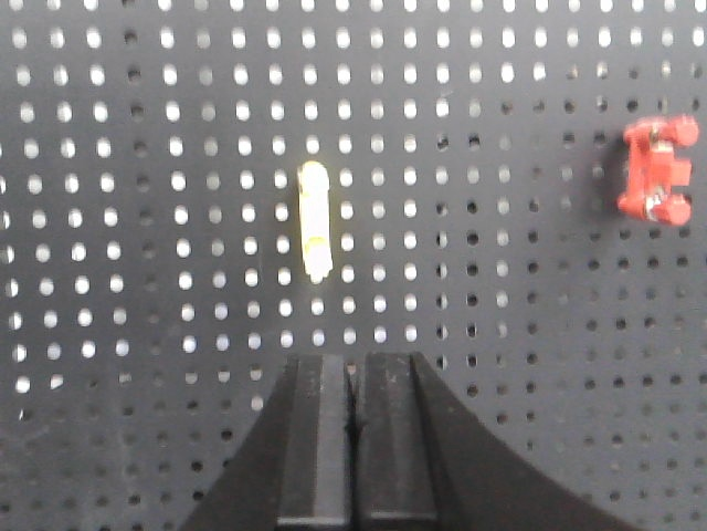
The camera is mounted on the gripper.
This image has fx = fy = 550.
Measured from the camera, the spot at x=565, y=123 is twenty-eight centimetres away.
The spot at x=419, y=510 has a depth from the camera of seven centimetres.
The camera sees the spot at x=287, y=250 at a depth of twenty-seven centimetres.
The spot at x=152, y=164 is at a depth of twenty-six centimetres.
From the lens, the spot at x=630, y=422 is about thirty centimetres away.
